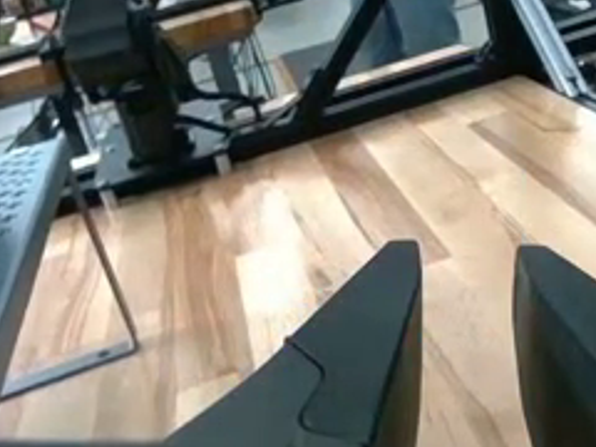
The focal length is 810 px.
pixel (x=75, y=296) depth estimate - 0.624 m.
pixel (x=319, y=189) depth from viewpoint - 0.681 m.
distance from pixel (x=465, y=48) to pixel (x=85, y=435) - 0.590 m.
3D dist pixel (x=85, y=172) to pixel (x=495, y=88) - 0.426 m.
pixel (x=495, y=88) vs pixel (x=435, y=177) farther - Pixel (x=495, y=88).
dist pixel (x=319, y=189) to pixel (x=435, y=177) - 0.101 m.
